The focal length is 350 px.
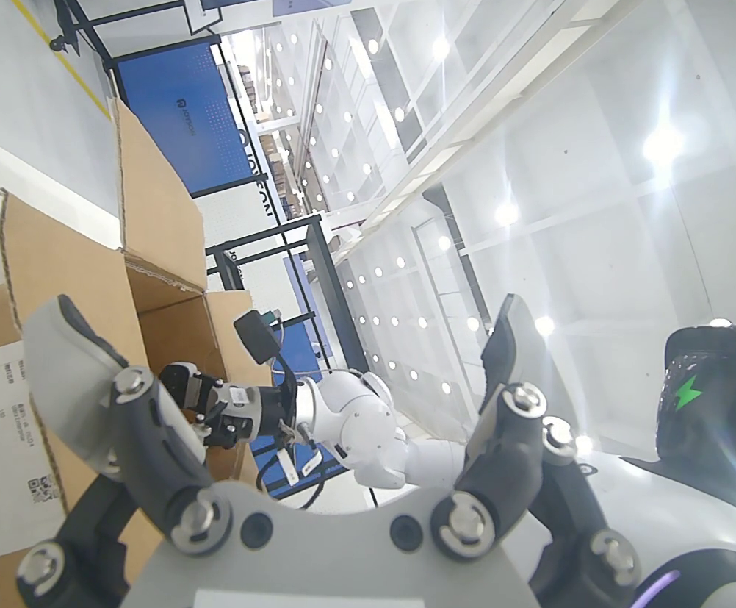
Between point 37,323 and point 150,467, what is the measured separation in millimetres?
43

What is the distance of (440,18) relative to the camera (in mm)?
4530

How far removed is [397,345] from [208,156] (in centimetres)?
540.6

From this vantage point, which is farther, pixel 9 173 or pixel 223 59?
pixel 223 59

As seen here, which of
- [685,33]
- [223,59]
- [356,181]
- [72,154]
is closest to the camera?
[72,154]

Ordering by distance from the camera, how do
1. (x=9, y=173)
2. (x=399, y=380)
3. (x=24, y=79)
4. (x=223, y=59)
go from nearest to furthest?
(x=9, y=173)
(x=24, y=79)
(x=223, y=59)
(x=399, y=380)

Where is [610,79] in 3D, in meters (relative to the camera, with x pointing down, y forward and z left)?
(-2.669, 4.129, -2.899)

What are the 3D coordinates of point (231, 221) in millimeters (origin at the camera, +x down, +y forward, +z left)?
(-752, 3086, 1253)

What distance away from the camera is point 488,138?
5.500 m

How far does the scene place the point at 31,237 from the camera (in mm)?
143

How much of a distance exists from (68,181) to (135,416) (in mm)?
2384

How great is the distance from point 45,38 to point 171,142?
118.5 centimetres

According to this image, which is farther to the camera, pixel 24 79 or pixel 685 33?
pixel 685 33

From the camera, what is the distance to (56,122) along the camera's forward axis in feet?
5.590

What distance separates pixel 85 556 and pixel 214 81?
12.716 feet

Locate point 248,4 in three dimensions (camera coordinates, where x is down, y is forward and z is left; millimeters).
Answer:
(-2575, 2704, 1008)

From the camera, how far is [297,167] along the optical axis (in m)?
6.075

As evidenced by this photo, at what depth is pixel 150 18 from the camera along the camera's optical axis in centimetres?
259.4

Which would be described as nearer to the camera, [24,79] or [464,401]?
[24,79]

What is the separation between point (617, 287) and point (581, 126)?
2.091m

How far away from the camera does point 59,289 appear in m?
0.151

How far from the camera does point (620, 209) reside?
4.353 metres

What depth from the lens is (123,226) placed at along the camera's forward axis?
0.221 meters
